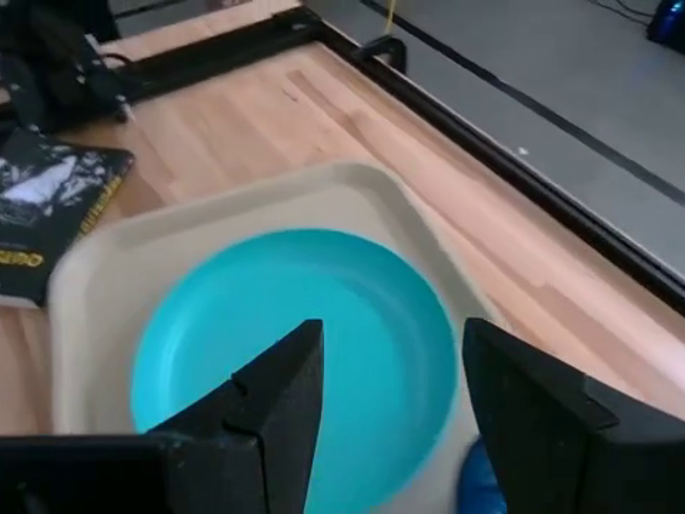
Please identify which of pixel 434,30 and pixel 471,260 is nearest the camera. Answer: Pixel 471,260
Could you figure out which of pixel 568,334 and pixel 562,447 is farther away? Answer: Pixel 568,334
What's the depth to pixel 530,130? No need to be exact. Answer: 197 centimetres
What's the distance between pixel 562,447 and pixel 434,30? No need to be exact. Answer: 277 centimetres
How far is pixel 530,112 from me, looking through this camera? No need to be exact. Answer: 205 centimetres
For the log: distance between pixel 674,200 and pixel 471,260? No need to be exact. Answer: 172 centimetres
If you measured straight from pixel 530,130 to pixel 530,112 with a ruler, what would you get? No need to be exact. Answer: 14 centimetres
